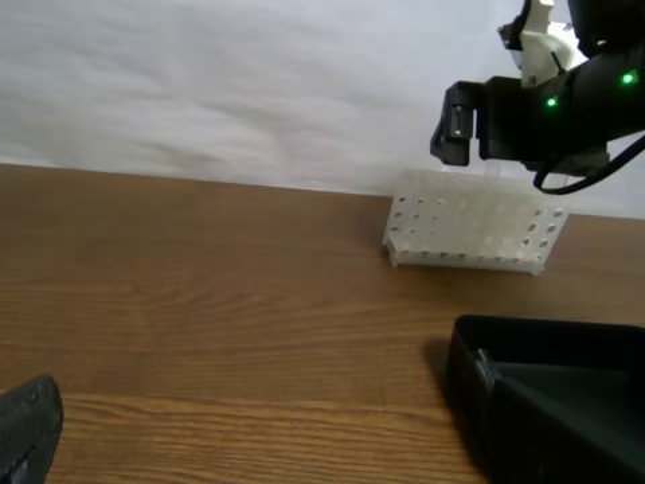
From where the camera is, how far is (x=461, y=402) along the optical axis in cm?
33.0

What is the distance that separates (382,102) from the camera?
59.8cm

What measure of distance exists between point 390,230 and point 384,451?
26.3cm

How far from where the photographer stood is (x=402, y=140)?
0.629m

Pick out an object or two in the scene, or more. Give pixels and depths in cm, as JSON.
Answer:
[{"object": "white perforated plastic rack", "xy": [475, 230], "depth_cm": 49.2}]

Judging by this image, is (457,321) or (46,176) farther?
(46,176)

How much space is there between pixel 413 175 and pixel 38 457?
0.420 m

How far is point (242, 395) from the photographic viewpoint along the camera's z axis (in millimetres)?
305

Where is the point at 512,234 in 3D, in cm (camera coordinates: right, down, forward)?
(20.6, -0.8, 50.1)

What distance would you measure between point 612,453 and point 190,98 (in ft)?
1.913

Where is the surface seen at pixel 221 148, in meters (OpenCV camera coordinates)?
(-0.144, -0.132, 0.602)

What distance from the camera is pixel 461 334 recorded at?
13.72 inches

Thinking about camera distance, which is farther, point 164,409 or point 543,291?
point 543,291

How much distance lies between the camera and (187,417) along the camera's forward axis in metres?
0.281

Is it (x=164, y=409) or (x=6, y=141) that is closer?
(x=164, y=409)

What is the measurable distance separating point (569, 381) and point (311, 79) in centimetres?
43.5

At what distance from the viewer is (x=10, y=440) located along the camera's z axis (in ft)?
0.237

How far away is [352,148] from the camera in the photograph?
2.052ft
